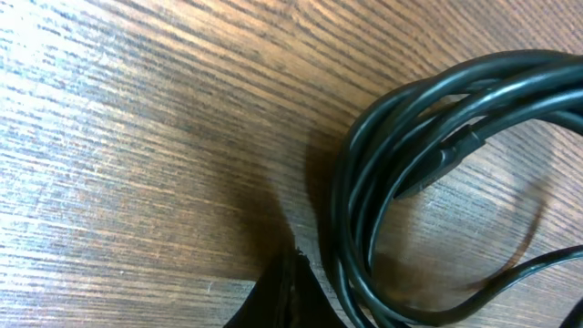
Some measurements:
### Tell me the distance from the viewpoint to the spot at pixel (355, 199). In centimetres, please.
9.3 centimetres

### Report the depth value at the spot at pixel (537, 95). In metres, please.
0.087 metres

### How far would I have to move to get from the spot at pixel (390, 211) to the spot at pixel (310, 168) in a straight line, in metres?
0.038 metres

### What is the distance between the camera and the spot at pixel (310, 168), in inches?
3.6 inches

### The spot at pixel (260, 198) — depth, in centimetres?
8.8 centimetres

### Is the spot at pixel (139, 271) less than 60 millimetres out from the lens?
no

